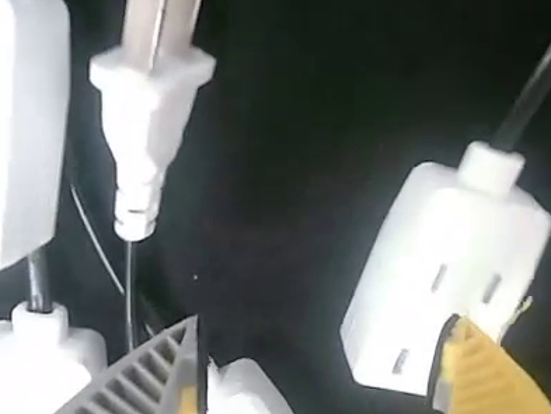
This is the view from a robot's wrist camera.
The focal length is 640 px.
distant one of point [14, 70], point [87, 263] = Point [87, 263]
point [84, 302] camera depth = 14.5 centimetres
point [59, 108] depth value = 11.2 centimetres
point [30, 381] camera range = 13.2 centimetres
